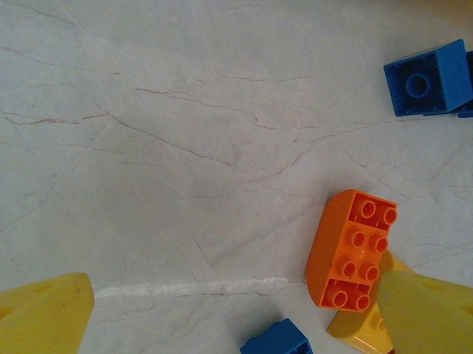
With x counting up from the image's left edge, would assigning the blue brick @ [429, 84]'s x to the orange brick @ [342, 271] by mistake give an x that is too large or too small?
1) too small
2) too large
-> 2
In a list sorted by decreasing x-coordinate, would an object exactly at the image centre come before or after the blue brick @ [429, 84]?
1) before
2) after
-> 2
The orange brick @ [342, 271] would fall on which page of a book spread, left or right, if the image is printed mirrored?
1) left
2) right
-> 1
